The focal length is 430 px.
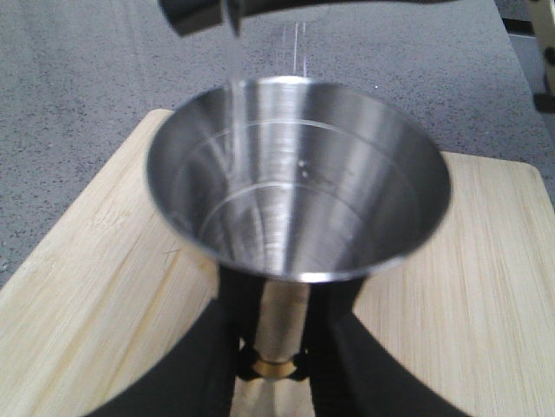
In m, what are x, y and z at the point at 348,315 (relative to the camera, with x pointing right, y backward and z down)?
(0.015, -0.092, 0.027)

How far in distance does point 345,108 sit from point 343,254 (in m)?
0.031

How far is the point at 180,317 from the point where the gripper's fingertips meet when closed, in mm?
94

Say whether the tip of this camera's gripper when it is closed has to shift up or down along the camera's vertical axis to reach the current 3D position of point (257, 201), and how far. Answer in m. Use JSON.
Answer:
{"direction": "up", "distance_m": 0.031}

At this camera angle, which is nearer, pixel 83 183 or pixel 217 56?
pixel 83 183

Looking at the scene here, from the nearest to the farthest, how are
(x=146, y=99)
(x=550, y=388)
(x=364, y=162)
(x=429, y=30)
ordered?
(x=364, y=162), (x=550, y=388), (x=146, y=99), (x=429, y=30)

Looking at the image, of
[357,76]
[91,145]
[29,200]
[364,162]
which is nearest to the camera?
[364,162]

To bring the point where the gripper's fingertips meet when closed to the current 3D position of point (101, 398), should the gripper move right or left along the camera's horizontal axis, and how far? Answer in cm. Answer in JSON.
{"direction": "left", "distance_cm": 6.9}

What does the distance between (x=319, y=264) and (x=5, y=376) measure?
15.4cm

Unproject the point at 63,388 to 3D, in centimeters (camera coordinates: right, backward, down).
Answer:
(-8.5, -17.1, 7.8)

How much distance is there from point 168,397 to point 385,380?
1.38 inches

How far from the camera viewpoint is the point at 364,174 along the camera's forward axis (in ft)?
0.284

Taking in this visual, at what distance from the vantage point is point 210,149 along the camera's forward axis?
0.273ft

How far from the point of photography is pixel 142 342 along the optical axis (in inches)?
7.34

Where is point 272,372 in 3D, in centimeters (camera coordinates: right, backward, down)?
(-0.1, -9.4, 4.0)

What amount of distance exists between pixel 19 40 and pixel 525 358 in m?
0.500

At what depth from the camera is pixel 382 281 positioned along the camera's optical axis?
214 millimetres

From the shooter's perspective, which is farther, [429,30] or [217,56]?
[429,30]

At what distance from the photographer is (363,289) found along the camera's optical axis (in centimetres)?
21.0

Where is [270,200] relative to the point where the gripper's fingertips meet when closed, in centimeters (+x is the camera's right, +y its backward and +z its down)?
(-0.1, 2.0, -3.1)

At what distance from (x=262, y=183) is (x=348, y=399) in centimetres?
4.6

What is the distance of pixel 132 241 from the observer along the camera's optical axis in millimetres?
228

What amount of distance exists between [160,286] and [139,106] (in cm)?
19.9

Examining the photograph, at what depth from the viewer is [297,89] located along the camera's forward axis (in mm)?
84

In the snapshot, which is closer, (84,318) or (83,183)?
(84,318)

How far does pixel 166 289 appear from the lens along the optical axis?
0.206 meters

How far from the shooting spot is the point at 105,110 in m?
0.350
